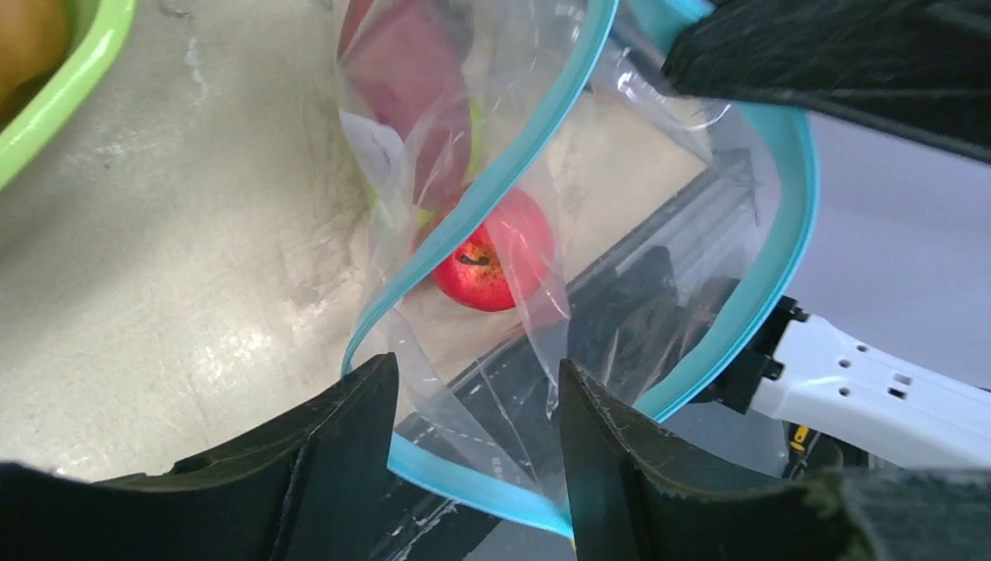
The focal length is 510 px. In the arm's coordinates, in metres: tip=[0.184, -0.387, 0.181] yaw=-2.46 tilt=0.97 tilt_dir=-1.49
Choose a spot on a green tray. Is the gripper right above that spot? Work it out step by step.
Green tray: at (84, 64)
Spot straight below the gripper: (290, 303)
Gap right in the picture ≈ -0.085 m
Gap up in the picture ≈ 0.089 m
Picture right, in the arm's axes = (cos(yaw), sin(yaw)) = (cos(-2.46), sin(-2.46)) = (-0.777, -0.630)
Picture up, in the arm's axes = (-sin(yaw), cos(yaw)) = (0.630, -0.777)
Move = gap right * picture right + gap up * picture up = -0.085 * (-0.777, -0.630) + 0.089 * (0.630, -0.777) = (0.122, -0.016) m
Target = tip + move = (0.184, -0.387) + (0.122, -0.016) = (0.306, -0.403) m
Length of the move = sqrt(0.122^2 + (-0.016)^2) = 0.123 m
Lined up (within 0.02 m)? 0.123 >= 0.02, so no
